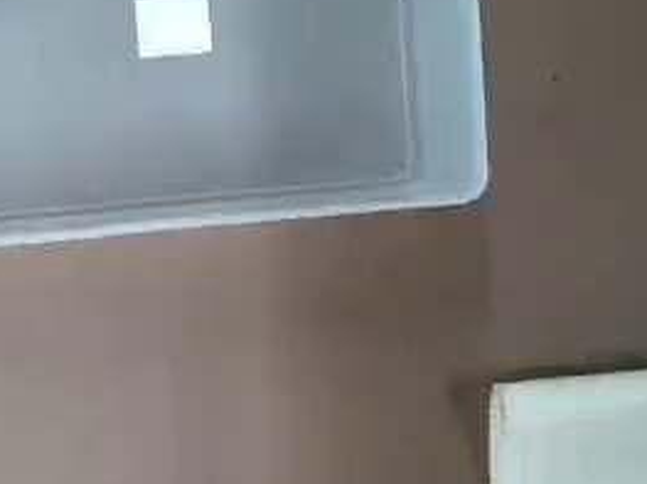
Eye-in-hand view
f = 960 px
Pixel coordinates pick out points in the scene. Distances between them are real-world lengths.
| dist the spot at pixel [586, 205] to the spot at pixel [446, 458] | 185 mm |
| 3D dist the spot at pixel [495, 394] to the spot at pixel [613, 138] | 178 mm |
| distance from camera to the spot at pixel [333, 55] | 615 mm |
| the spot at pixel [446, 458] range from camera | 632 mm |
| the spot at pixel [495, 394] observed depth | 632 mm |
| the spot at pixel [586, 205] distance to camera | 639 mm |
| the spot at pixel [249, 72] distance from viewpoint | 607 mm |
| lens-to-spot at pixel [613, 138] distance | 640 mm |
